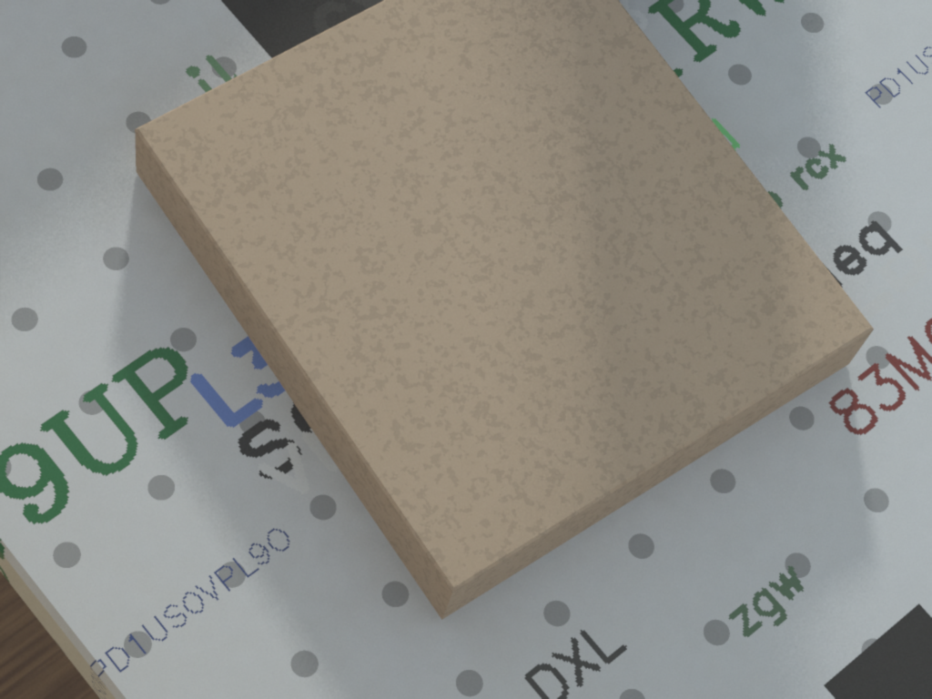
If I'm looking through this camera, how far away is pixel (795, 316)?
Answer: 67.0 centimeters
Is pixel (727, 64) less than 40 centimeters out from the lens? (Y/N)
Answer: N
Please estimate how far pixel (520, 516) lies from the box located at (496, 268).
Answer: 7.7 centimeters
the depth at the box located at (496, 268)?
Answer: 66.4 centimeters
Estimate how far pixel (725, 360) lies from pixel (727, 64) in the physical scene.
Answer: 12.3 centimeters
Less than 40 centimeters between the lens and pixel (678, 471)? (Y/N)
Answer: N
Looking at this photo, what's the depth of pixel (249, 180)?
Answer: 66.6 centimeters
